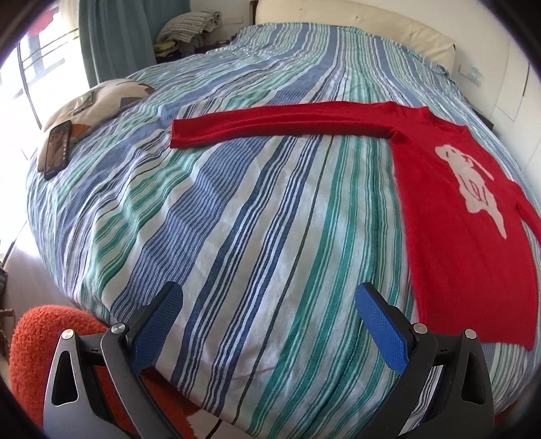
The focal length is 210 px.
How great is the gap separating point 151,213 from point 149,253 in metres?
0.04

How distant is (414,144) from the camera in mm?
247

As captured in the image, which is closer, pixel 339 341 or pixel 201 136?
pixel 339 341

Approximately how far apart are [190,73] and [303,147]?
593mm

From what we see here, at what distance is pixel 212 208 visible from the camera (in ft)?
0.60

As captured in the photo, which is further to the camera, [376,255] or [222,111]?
[222,111]

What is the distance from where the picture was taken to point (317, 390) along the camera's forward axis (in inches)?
4.26

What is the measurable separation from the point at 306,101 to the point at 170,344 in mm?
404

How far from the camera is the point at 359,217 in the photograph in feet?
0.58

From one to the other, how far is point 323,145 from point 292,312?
19.9cm

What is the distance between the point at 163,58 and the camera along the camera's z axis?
123.0 centimetres

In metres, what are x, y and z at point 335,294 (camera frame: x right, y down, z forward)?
(0.049, 0.051, 0.139)

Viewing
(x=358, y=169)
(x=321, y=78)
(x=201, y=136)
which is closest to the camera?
(x=358, y=169)

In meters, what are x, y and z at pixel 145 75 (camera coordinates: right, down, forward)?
(-0.503, -0.617, 0.588)

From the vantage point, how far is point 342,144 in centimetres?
24.6

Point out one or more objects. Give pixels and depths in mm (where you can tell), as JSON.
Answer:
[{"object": "red knit sweater", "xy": [460, 216]}, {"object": "patterned cushion", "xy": [101, 101]}, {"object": "phone", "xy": [57, 148]}, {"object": "striped bed", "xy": [256, 216], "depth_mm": 177}, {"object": "orange fuzzy seat", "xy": [47, 341]}, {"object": "curtain", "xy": [132, 36]}]

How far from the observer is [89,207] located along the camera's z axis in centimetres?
18.8

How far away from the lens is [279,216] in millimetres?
178
